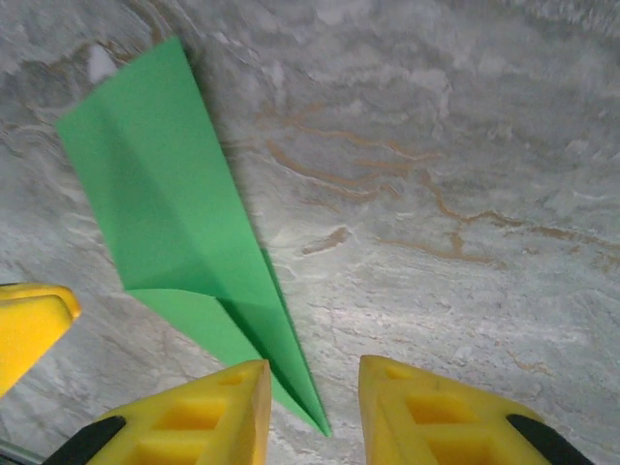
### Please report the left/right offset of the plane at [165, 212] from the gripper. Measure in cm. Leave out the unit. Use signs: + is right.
-7.7

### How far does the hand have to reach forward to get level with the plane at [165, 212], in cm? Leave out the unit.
11.3

